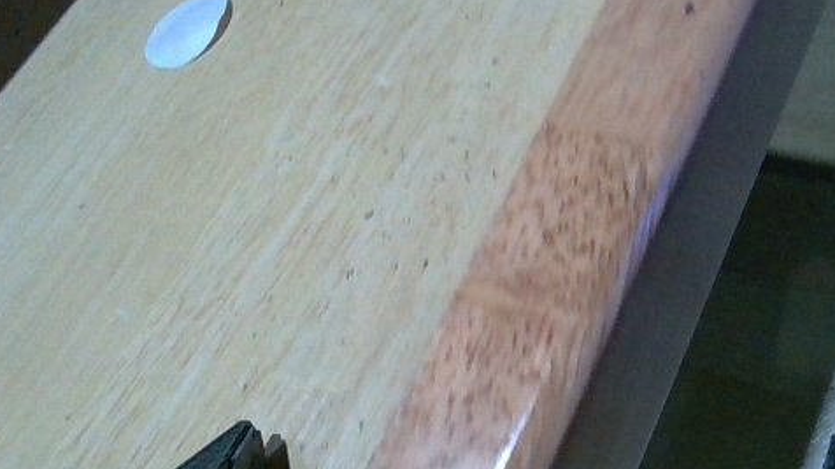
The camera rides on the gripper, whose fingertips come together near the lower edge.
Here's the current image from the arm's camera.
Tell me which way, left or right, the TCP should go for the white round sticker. left
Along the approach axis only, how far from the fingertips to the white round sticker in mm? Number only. 96
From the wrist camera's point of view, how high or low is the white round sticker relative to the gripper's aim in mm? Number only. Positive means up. +45
